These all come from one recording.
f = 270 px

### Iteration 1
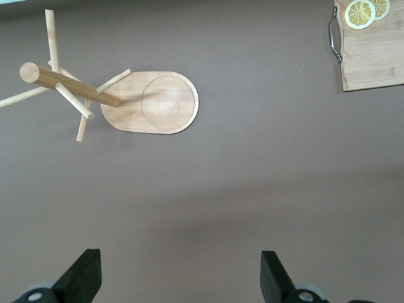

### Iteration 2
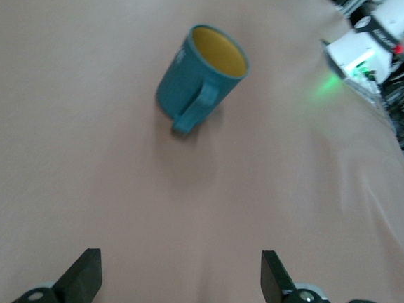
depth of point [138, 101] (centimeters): 33.1
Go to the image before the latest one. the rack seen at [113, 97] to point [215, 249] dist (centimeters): 40.1
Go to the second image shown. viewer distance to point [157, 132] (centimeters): 32.1

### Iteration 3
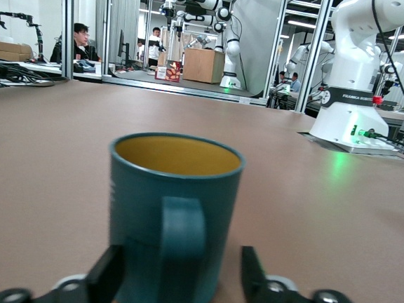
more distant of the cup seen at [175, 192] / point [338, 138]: point [338, 138]
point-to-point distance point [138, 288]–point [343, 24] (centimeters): 79.5
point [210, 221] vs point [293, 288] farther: point [293, 288]

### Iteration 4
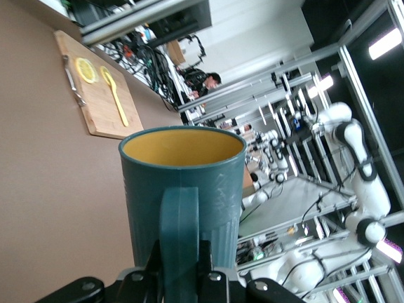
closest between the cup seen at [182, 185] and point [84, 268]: cup seen at [182, 185]
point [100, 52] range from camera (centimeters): 80.3
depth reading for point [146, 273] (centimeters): 12.0

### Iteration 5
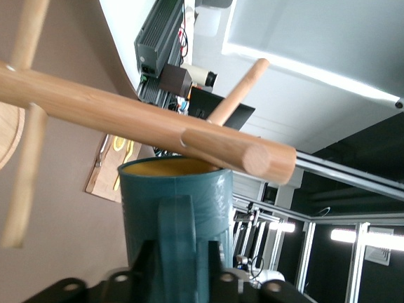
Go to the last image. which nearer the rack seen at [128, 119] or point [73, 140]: rack seen at [128, 119]

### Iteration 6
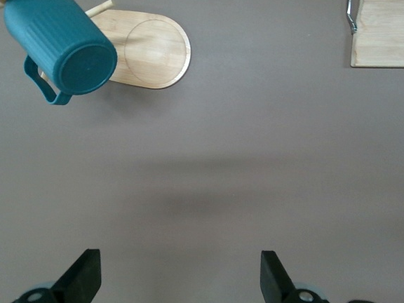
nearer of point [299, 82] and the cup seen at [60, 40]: cup seen at [60, 40]
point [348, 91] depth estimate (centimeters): 54.0
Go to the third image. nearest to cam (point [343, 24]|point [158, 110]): point [343, 24]
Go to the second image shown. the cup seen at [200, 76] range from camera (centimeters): 28.3
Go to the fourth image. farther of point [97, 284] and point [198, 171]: point [198, 171]
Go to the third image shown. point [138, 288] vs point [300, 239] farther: point [300, 239]
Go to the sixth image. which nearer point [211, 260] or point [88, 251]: point [88, 251]
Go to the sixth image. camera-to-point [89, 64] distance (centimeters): 28.9
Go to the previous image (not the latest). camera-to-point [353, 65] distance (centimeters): 281.5
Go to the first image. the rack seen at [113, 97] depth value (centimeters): 55.7
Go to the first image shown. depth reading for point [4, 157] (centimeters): 62.7
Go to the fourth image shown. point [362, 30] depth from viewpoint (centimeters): 146.0
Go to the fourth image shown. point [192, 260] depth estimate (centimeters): 12.5
